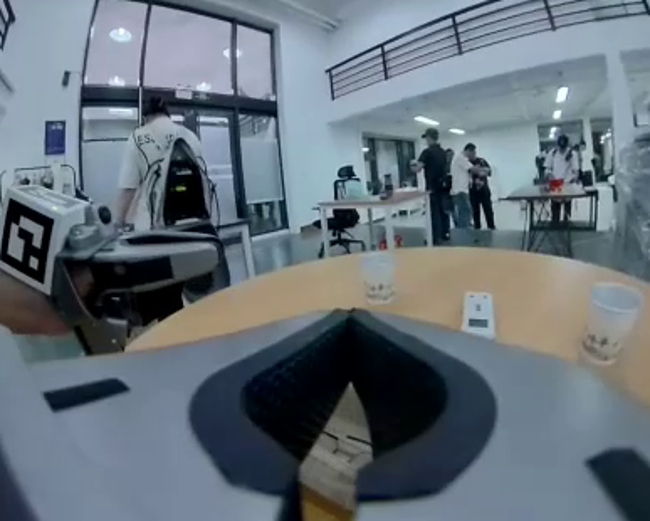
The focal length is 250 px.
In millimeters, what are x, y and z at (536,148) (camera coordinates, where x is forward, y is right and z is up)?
(3438, 3971, 1840)

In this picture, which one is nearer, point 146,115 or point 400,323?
point 400,323

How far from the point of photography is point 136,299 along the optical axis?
0.210 m

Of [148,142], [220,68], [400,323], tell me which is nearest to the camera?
[400,323]

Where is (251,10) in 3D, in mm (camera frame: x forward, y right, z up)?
(3071, -1520, 4366)

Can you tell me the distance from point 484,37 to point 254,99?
4.179 m

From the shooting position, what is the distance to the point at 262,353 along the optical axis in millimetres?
79

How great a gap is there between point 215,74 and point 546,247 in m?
5.676

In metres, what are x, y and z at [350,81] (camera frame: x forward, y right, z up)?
(4.243, 0.468, 3.602)

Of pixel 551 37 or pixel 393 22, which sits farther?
pixel 393 22

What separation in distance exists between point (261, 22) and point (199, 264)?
562.1 cm

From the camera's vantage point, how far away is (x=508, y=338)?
33.5 cm

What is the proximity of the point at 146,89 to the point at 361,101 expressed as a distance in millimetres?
3903

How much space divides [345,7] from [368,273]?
5.978 m

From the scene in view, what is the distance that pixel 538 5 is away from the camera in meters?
1.494

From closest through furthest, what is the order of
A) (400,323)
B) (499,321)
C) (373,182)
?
(400,323) → (499,321) → (373,182)

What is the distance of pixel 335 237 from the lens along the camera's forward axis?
3727 millimetres

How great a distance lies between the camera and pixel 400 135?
5331 mm

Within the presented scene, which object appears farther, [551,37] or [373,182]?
[373,182]

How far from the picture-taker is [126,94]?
9.215 ft

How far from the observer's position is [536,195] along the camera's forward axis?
1.688m

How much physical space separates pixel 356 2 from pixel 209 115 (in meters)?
3.805

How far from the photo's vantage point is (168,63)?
2978 mm
